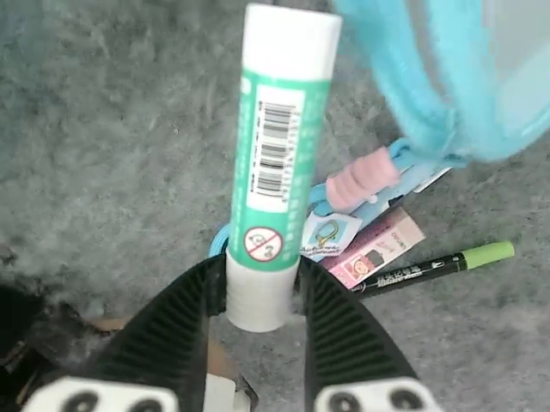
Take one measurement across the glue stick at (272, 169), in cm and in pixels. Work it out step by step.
Physical size ~ 2.1 cm
Edges: (234, 164), (312, 175)
Size in pixels = sqrt((312 - 234)**2 + (175 - 164)**2) = 79 px
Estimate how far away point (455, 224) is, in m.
0.206
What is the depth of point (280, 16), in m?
0.081
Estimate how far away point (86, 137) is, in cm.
19.0
